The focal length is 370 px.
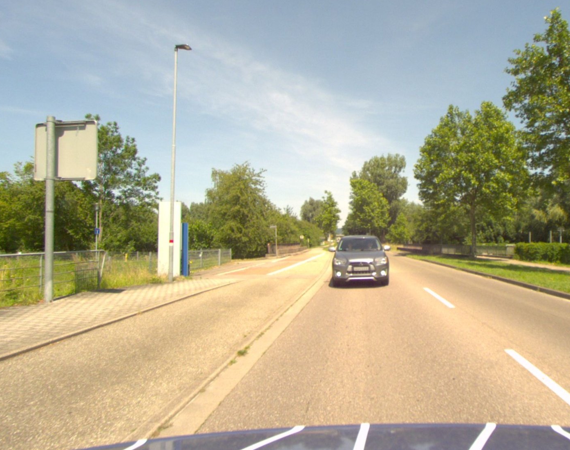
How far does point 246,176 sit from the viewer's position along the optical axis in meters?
36.1

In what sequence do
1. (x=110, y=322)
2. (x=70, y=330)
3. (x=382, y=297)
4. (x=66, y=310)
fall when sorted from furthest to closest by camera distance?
(x=382, y=297), (x=66, y=310), (x=110, y=322), (x=70, y=330)

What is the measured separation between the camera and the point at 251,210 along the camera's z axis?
36175 millimetres

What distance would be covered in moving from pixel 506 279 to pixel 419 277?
11.2 feet

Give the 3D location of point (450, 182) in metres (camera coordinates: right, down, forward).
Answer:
(13.32, -3.44, 27.80)

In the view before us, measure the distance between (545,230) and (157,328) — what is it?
4759 cm

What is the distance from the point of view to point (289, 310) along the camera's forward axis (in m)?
8.73

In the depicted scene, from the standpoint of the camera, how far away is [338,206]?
235ft

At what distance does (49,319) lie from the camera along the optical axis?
309 inches

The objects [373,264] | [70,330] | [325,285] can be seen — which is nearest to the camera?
[70,330]

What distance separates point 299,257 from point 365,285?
1907 centimetres

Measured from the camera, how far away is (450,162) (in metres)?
28.9

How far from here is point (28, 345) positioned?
248 inches

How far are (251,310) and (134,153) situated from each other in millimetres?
35173

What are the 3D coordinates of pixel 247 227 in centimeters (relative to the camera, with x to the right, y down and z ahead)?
(-311, 29, 3650)

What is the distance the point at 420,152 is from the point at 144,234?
3430 centimetres

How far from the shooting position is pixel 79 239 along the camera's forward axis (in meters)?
42.0

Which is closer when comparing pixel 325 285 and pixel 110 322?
pixel 110 322

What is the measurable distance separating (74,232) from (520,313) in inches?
1563

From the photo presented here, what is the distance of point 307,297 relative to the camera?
1055 cm

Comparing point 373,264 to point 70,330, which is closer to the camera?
point 70,330

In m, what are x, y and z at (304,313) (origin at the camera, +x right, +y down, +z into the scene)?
(0.49, 1.99, 8.36)

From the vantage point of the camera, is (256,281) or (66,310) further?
(256,281)
